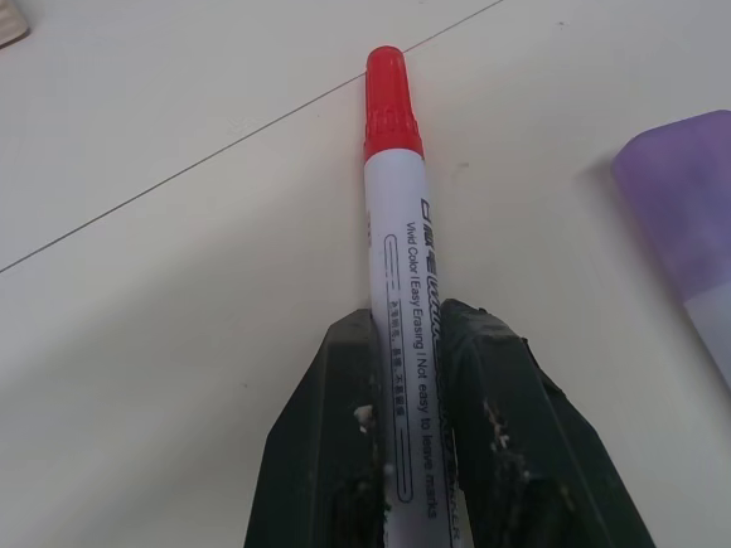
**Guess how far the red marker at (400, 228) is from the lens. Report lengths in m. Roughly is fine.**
0.10m

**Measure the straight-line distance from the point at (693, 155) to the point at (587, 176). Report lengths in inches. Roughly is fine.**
1in

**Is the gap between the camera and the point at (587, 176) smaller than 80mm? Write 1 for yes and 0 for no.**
0

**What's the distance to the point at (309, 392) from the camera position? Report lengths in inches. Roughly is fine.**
3in

